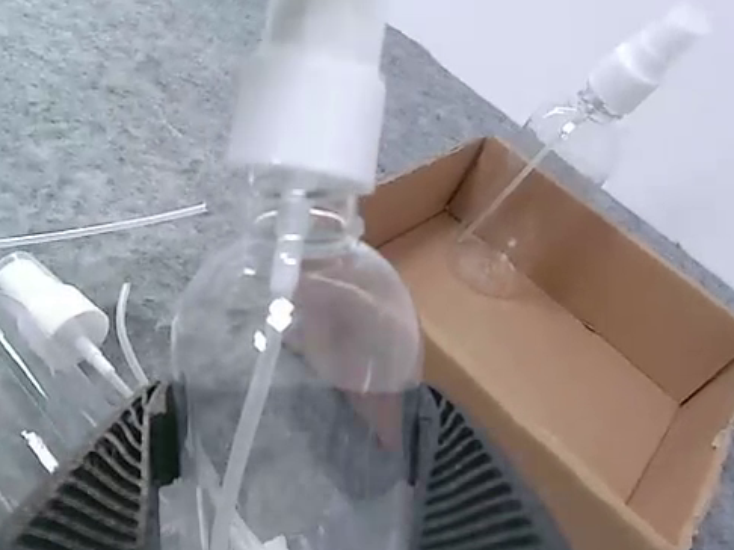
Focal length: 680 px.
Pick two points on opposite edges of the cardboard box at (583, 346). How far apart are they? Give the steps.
Physical size ≈ 17.2 cm
Edges: (433, 161), (709, 500)
Size in the image = √((709 − 433)² + (500 − 161)²) = 437 px
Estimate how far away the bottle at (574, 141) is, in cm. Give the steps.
Physical size ≈ 4.2 cm
Edges: (533, 114), (613, 168)
Size in the image = √((613 − 533)² + (168 − 114)²) = 97 px
Depth = focal length × physical size / size in the image = 680 × 4.2 / 97 = 29.4 cm
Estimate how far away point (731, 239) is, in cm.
41.1
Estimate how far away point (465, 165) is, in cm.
34.4
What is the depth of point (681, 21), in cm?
25.4
